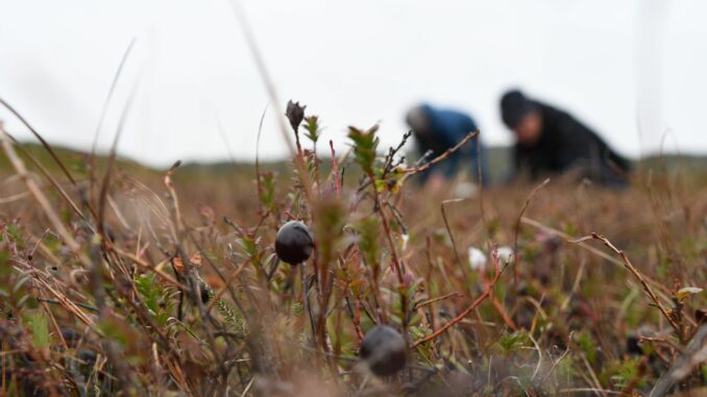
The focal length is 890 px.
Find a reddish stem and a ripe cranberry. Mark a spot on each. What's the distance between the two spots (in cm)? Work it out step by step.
Reddish stem: pixel (468, 308), depth ≈ 29.8 cm
Ripe cranberry: pixel (294, 243), depth ≈ 29.3 cm
Offset in the image plane ≈ 6.2 cm
Depth offset = 29.8 − 29.3 = 0.5 cm
Straight-line distance = √(offset in the image plane² + depth offset²) = √(6.2² + 0.5²) = 6.2 cm
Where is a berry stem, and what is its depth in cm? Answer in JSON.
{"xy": [308, 300], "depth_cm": 29.9}
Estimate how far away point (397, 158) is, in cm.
30.1
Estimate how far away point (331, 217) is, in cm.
27.0
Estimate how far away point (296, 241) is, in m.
0.293
